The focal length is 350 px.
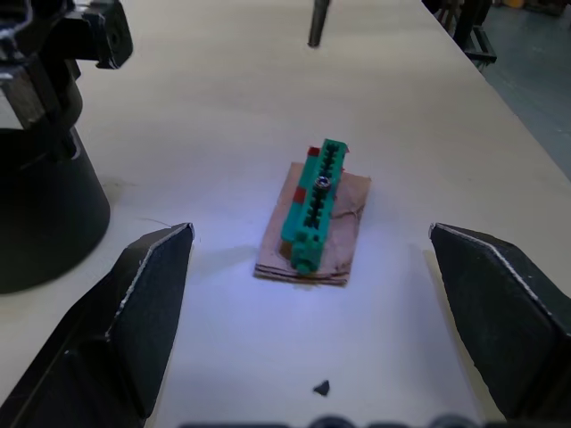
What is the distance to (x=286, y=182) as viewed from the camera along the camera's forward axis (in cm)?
12.4

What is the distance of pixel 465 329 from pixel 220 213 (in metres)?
0.076

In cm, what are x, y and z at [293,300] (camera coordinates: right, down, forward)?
(0.2, 2.4, 9.4)

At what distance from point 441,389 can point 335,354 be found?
2.4cm

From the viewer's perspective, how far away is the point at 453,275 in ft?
0.292

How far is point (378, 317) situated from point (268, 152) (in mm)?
74

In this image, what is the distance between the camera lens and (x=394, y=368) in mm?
81

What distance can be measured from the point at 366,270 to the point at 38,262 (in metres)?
0.088

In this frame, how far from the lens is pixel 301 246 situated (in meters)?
0.095

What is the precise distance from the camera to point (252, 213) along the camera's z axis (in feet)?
0.377

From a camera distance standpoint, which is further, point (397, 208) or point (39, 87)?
point (397, 208)

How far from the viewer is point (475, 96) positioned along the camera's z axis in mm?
170

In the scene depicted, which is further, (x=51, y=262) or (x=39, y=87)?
(x=51, y=262)

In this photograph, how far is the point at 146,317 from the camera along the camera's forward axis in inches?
2.73

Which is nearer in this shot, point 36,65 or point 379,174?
point 36,65

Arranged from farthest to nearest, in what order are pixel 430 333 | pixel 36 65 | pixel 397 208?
1. pixel 397 208
2. pixel 430 333
3. pixel 36 65

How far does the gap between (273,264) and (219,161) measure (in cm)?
5.0

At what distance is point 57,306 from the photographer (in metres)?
0.090

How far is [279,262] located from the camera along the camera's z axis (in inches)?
3.94

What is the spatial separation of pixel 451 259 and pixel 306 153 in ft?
0.216

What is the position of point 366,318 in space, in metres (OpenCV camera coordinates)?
(0.021, 0.028, 0.090)

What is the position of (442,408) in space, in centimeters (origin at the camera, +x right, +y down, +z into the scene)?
(3.4, 4.3, 7.5)

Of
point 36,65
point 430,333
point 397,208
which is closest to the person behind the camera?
point 36,65
